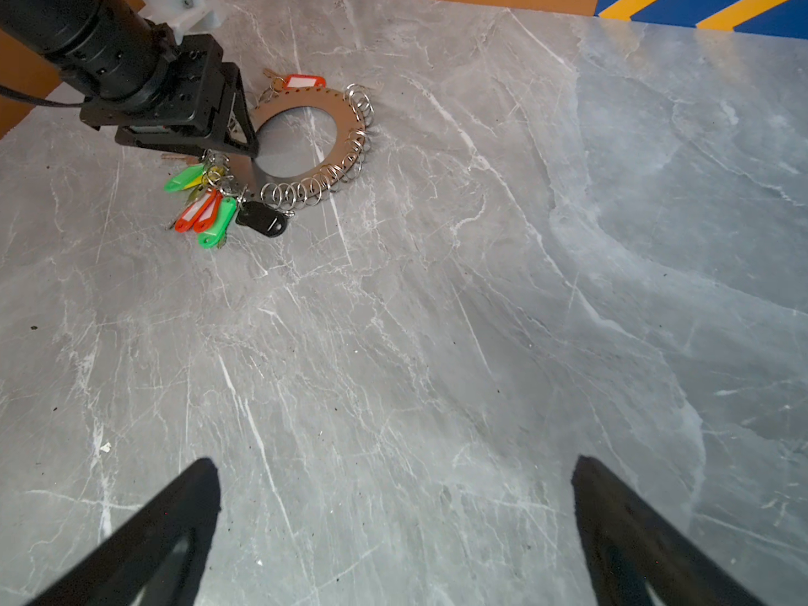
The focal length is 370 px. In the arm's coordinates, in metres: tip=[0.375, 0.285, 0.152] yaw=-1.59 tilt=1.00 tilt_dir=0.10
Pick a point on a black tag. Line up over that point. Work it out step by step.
Black tag: pixel (258, 216)
Going straight down, the gripper lands at: (434, 483)
Error right in the picture ≈ -0.140 m
Error up in the picture ≈ 0.190 m
Picture right, in the arm's axes = (cos(yaw), sin(yaw)) = (cos(-1.59), sin(-1.59)) = (-0.019, -1.000)
Picture up, in the arm's axes = (-sin(yaw), cos(yaw)) = (1.000, -0.019)
Move = error right · picture right + error up · picture up = -0.140 · (-0.019, -1.000) + 0.190 · (1.000, -0.019) = (0.193, 0.136) m
Goal = tip + move = (0.375, 0.285) + (0.193, 0.136) = (0.568, 0.421) m
Distance to move = √(0.193² + 0.136²) = 0.236 m
Lined up before moving (within 0.02 m)? 0.236 ≥ 0.02, so no
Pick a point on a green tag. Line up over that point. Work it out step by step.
Green tag: pixel (210, 237)
Going straight down, the gripper lands at: (434, 483)
Error right in the picture ≈ -0.178 m
Error up in the picture ≈ 0.173 m
Picture right, in the arm's axes = (cos(yaw), sin(yaw)) = (cos(-1.59), sin(-1.59)) = (-0.019, -1.000)
Picture up, in the arm's axes = (-sin(yaw), cos(yaw)) = (1.000, -0.019)
Move = error right · picture right + error up · picture up = -0.178 · (-0.019, -1.000) + 0.173 · (1.000, -0.019) = (0.176, 0.175) m
Goal = tip + move = (0.375, 0.285) + (0.176, 0.175) = (0.551, 0.460) m
Distance to move = √(0.176² + 0.175²) = 0.248 m
Lined up before moving (within 0.02 m)? 0.248 ≥ 0.02, so no
